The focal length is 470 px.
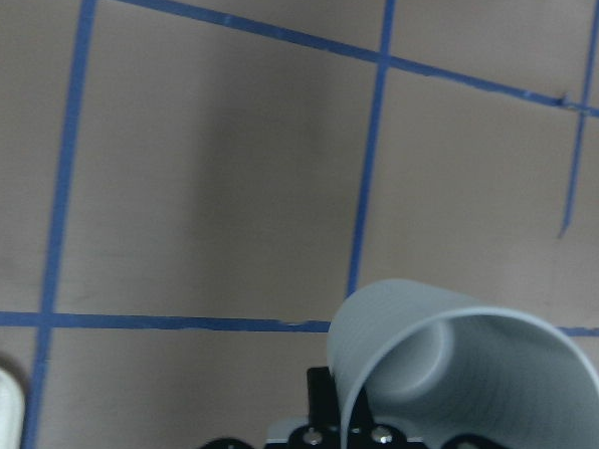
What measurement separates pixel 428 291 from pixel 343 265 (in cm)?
19.2

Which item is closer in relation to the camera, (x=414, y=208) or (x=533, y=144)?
(x=414, y=208)

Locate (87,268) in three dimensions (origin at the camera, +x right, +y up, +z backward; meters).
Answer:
(-0.152, -0.032, -0.338)

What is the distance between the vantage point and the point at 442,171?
1.394ft

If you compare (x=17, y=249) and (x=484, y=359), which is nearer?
(x=484, y=359)

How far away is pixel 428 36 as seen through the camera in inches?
16.07

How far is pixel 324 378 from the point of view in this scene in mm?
151

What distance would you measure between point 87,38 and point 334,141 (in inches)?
7.69

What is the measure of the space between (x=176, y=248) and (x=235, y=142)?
9.3cm

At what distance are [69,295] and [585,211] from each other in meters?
0.487

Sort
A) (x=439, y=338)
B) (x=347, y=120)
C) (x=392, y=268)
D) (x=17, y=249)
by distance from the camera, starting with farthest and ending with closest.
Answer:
(x=392, y=268) > (x=347, y=120) > (x=17, y=249) > (x=439, y=338)

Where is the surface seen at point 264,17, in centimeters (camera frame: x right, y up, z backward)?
(-2.7, 15.9, -36.3)

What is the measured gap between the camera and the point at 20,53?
0.315 m

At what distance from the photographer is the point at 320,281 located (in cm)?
39.6

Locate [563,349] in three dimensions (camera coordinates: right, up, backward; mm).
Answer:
(93, -44, -164)

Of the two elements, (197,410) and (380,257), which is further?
(380,257)

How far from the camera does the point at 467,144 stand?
431mm

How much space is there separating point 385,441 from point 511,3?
445 millimetres

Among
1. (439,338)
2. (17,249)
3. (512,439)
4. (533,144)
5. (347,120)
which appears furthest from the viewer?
(533,144)

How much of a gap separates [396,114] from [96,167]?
24.4 cm

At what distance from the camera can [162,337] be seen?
1.177 ft

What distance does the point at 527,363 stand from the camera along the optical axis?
0.173 metres

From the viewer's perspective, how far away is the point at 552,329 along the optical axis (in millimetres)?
172
